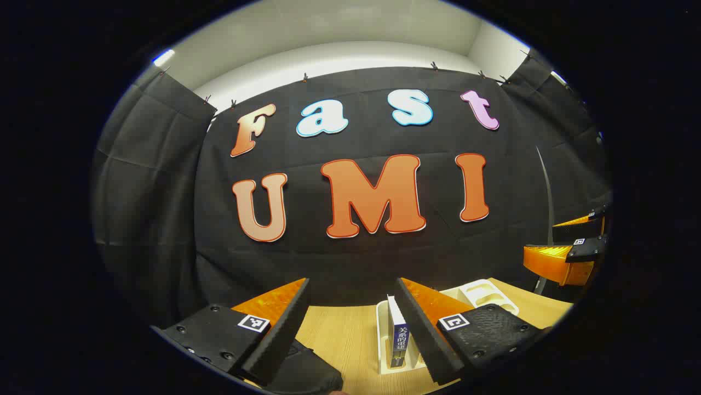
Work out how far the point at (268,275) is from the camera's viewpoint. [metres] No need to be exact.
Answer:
Roughly 0.72 m from the viewpoint.
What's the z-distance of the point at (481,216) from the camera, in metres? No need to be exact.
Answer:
The camera is 0.56 m from the point at (481,216).
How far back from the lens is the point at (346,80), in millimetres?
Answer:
Around 685 mm.
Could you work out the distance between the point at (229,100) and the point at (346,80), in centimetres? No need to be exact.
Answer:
Roughly 85 cm.
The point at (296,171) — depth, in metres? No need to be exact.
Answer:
Depth: 0.68 m.
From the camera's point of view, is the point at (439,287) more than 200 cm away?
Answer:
No.
